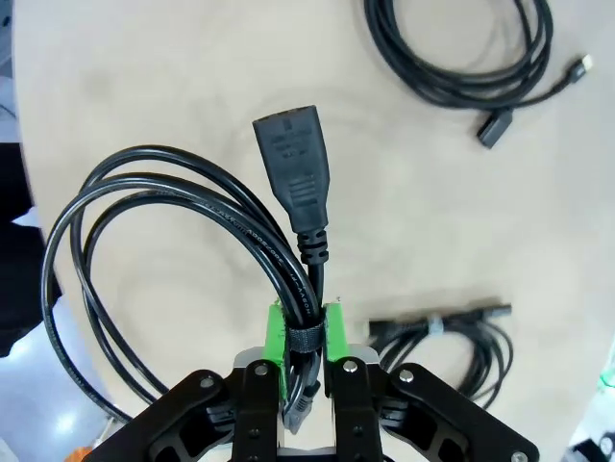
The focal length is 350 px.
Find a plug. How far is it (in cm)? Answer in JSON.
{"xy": [289, 135], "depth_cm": 11.3}
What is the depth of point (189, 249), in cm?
26.3
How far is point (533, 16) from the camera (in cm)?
19.9
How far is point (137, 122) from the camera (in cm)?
23.2
